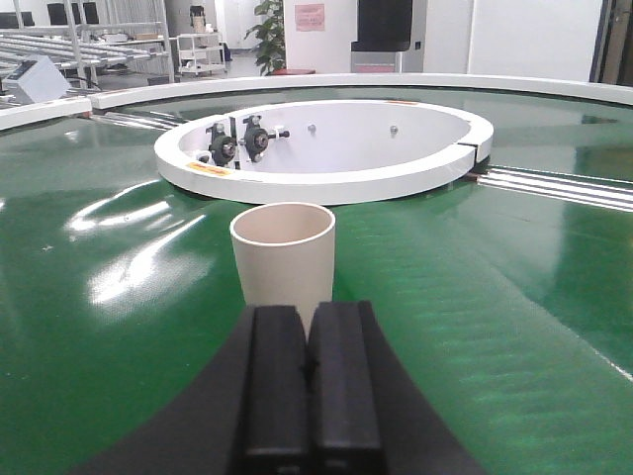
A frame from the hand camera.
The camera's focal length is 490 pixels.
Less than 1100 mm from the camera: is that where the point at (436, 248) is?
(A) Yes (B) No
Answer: (A) Yes
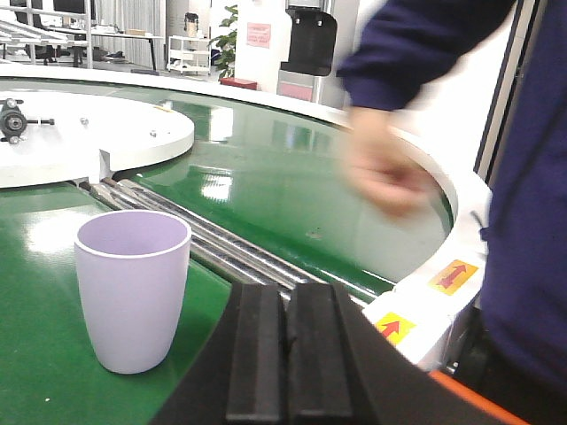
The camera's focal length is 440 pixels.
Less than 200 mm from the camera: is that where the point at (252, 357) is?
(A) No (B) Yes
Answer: (B) Yes
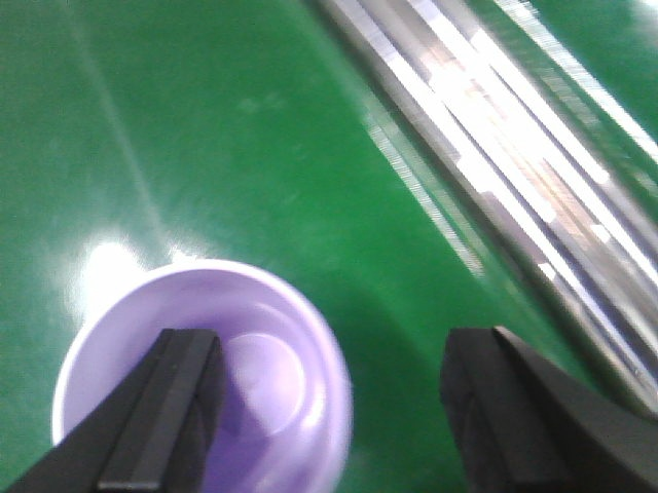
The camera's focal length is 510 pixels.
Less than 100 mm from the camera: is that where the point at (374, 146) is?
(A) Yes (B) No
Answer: (B) No
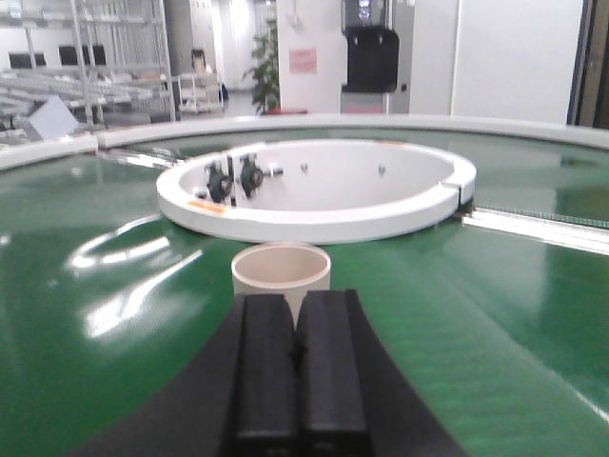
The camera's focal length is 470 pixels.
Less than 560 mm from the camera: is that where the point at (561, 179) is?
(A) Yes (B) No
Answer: (B) No
